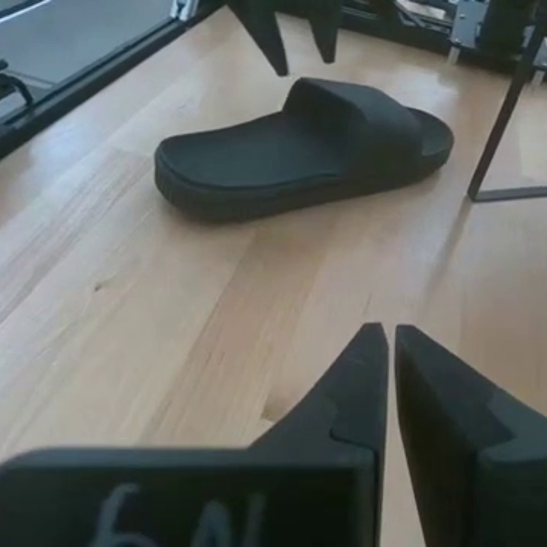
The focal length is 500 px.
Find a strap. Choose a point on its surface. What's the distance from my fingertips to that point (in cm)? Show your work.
Where the fingertips would meet: at (395, 357), depth ≈ 10.9 cm
Strap: at (348, 105), depth ≈ 34.1 cm
Ahead = object depth − fingertip depth = 34.1 − 10.9 = 23.2 cm
Right of the fingertips ≈ -1.0 cm
Down from the fingertips ≈ -13.4 cm
Distance = √(ahead² + right² + down²) = √(23.2² + (-1.0)² + (-13.4)²) = 26.8 cm
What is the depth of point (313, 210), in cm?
35.3
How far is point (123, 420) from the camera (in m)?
0.222
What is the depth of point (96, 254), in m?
0.288
